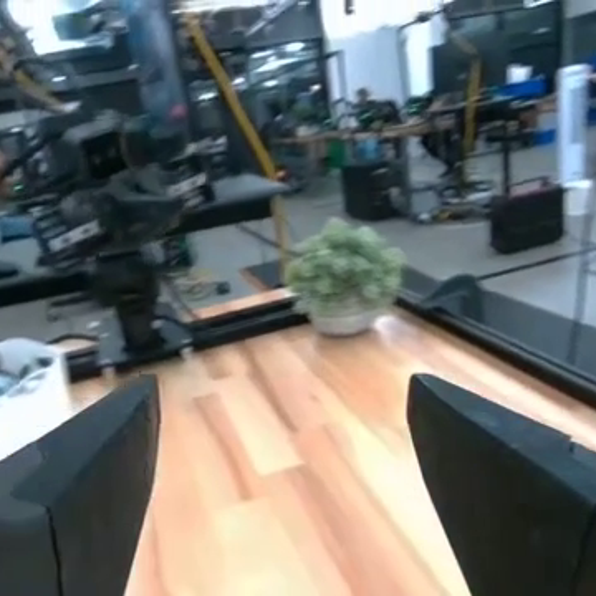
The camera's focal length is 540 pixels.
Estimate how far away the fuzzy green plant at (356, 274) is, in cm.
66.2
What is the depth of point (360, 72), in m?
4.944
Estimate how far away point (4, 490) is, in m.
0.060
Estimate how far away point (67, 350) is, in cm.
78.8
